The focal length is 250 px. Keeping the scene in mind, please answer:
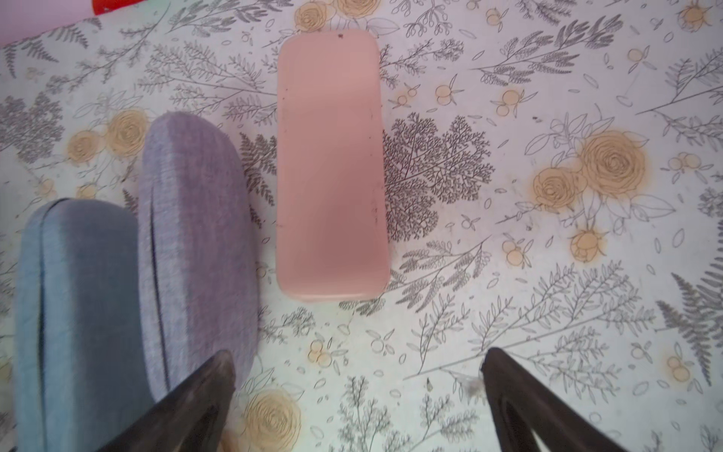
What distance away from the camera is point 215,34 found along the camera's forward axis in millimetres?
211

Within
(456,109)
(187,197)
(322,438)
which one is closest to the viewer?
(187,197)

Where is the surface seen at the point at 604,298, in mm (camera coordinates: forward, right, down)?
(179, 175, 50)

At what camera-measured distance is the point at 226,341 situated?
13.7cm

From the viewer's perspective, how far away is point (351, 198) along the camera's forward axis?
154mm

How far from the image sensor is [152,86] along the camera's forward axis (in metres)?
0.206

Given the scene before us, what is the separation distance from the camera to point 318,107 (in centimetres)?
16.5

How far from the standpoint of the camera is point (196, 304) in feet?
0.397

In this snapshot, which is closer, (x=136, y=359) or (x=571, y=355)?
(x=136, y=359)

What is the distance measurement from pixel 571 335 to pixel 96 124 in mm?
387

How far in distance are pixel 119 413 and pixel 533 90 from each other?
0.334 m

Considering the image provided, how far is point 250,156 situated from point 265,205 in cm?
3.9

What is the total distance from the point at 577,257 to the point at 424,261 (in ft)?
0.362

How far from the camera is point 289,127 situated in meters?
0.163

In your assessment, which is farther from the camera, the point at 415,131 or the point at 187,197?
the point at 415,131

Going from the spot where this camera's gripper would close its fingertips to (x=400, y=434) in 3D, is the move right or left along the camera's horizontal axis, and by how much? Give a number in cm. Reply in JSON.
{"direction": "right", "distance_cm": 2.8}

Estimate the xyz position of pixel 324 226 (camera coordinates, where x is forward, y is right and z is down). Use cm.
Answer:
(15.3, -2.0, 0.2)

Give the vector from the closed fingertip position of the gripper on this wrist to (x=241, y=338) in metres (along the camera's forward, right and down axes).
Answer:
(0.053, -0.069, 0.012)

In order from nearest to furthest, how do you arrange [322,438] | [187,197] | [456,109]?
[187,197]
[322,438]
[456,109]

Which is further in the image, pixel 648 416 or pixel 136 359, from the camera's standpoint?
pixel 648 416

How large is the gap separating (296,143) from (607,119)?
0.238m

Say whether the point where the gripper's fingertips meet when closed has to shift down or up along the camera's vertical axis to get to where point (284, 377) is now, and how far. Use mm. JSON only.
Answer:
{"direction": "down", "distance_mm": 48}

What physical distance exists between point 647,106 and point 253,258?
317mm

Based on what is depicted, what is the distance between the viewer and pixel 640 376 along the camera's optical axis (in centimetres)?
17.2

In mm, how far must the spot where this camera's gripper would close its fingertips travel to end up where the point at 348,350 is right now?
87

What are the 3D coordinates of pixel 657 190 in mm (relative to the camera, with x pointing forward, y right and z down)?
(188, 224, -23)

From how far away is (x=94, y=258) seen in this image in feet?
0.440
